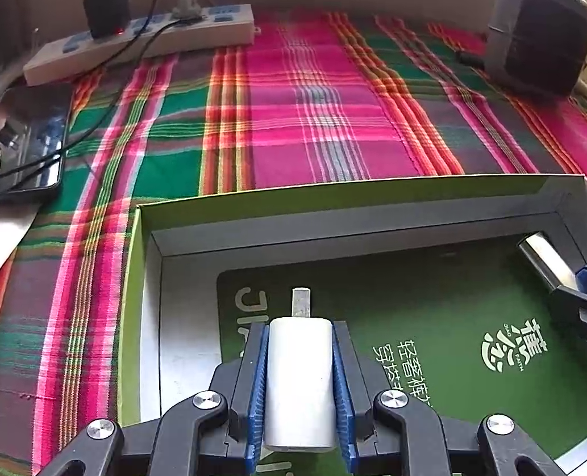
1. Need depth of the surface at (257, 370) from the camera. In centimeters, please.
9.0 centimetres.
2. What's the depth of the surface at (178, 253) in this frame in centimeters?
Somewhere near 14.9 centimetres.
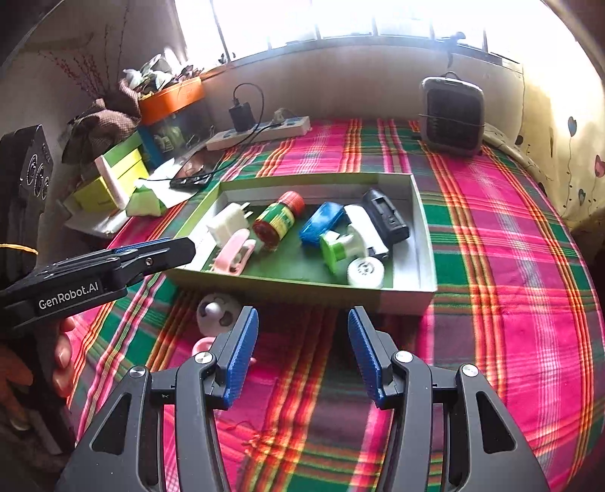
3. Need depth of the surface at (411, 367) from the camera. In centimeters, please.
6.8 centimetres.
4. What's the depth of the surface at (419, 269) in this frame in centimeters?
Somewhere near 17.8 centimetres.
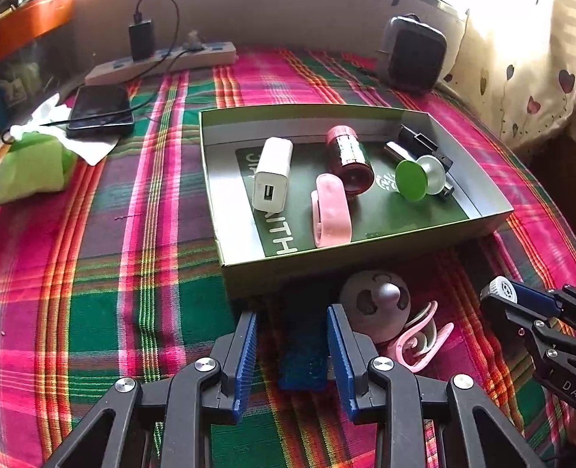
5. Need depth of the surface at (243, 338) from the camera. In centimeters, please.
9.3 centimetres.
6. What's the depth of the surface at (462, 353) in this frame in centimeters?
Somewhere near 13.1 centimetres.
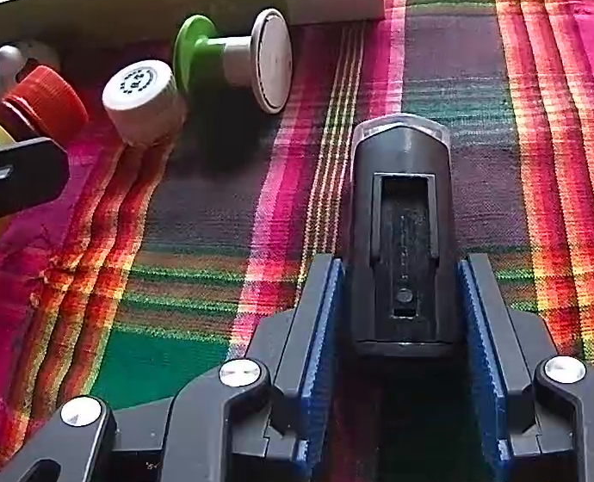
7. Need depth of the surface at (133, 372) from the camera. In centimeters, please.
13.4 centimetres.
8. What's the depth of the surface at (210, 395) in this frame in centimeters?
Somewhere near 8.1 centimetres.
